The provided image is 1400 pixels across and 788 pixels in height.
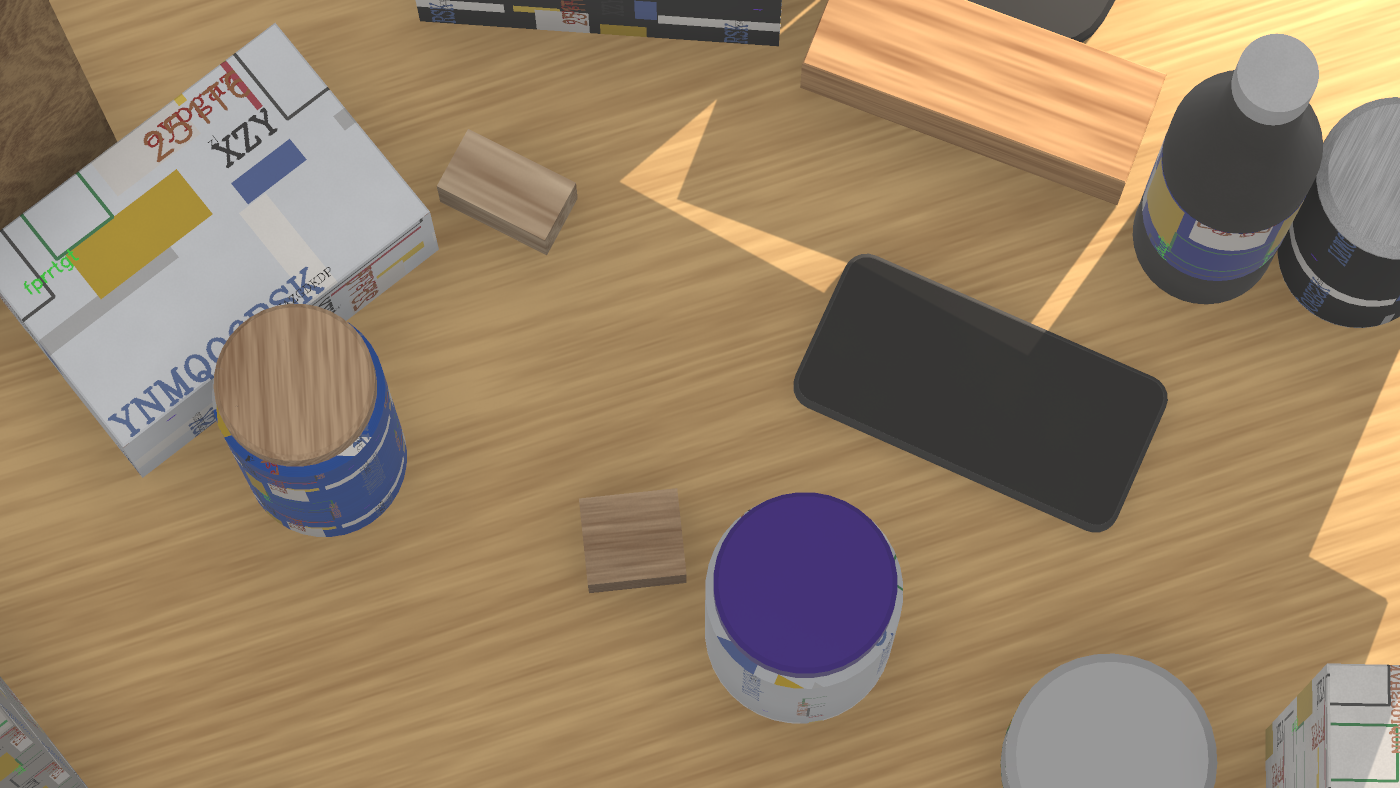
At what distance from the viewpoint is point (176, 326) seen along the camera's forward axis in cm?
169.0

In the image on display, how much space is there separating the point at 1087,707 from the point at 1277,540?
0.12 meters

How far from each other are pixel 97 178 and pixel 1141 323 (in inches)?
17.15

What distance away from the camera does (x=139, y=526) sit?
173.5cm

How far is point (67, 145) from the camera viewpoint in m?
1.71

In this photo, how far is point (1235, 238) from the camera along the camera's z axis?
1.65 meters

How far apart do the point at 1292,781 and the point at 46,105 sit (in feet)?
1.82

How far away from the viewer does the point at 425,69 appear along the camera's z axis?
5.834 feet

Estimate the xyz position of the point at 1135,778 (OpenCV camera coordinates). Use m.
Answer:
(0.174, 0.154, 1.677)

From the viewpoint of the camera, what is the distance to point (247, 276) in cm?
169.4

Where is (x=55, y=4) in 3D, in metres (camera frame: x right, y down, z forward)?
(-0.274, -0.166, 1.785)

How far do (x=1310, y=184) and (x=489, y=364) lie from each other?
0.35 metres

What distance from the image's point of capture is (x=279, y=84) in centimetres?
171.2

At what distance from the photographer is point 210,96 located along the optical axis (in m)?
1.71
